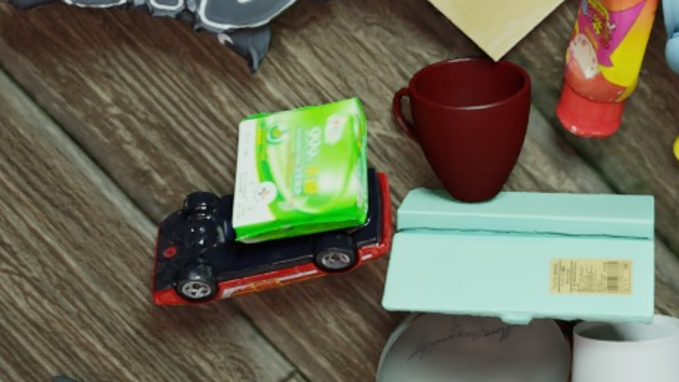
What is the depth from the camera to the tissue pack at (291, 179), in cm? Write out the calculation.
Opposite edges: (300, 107), (300, 236)
Actual size across the line of sight ≈ 9.4 cm
Size in the image = 236 - 107 = 129 px
Focal length ≈ 1350 px
Distance = focal length × actual size / size in the image = 1350 × 9.4 / 129 = 98.4 cm
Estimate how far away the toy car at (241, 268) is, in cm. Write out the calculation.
Opposite edges: (154, 253), (394, 222)
Actual size across the line of sight ≈ 18.1 cm
Size in the image = √((394 - 154)² + (253 - 222)²) = 242 px
Distance = focal length × actual size / size in the image = 1350 × 18.1 / 242 = 101.0 cm
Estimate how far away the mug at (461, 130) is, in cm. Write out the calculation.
Opposite edges: (465, 57), (465, 202)
Actual size across the line of sight ≈ 10.5 cm
Size in the image = 202 - 57 = 145 px
Distance = focal length × actual size / size in the image = 1350 × 10.5 / 145 = 97.8 cm
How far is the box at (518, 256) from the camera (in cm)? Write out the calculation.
Opposite edges: (389, 254), (655, 261)
Actual size across the line of sight ≈ 18.9 cm
Size in the image = √((655 - 389)² + (261 - 254)²) = 266 px
Distance = focal length × actual size / size in the image = 1350 × 18.9 / 266 = 95.9 cm
